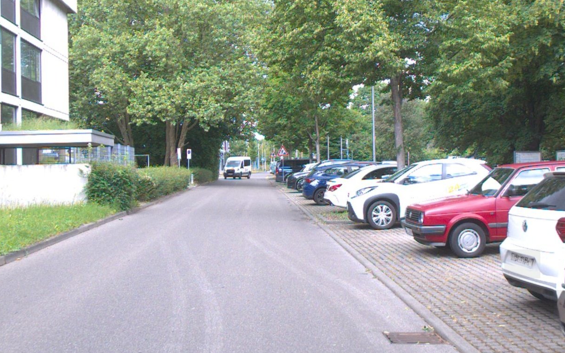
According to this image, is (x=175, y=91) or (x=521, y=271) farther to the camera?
(x=175, y=91)

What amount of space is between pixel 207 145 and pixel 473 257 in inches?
2244

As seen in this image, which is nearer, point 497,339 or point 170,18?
point 497,339

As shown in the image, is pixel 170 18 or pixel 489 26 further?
pixel 170 18

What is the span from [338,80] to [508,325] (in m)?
15.3

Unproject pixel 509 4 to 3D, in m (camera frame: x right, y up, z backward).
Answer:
(7.11, 5.13, -23.67)

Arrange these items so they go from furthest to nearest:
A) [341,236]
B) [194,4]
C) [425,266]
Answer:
1. [194,4]
2. [341,236]
3. [425,266]

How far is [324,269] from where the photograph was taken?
1147 centimetres

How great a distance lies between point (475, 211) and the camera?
39.5ft

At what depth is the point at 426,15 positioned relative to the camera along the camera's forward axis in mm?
19593

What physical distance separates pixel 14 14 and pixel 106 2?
2453cm

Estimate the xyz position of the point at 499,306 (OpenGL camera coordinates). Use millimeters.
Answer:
(2272, -1298, -7996)

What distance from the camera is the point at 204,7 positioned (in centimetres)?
5307

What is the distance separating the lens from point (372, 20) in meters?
18.5

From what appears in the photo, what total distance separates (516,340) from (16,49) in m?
27.2

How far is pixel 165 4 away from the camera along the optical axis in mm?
53352

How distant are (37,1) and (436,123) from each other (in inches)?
923

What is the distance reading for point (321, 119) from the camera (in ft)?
168

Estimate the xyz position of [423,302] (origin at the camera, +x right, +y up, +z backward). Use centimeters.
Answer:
(156, -134, -845)

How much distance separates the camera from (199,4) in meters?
51.9

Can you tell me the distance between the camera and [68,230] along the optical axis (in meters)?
16.1

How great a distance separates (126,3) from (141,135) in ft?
43.7

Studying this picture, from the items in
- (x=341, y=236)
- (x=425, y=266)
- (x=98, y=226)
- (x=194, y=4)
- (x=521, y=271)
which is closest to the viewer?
(x=521, y=271)
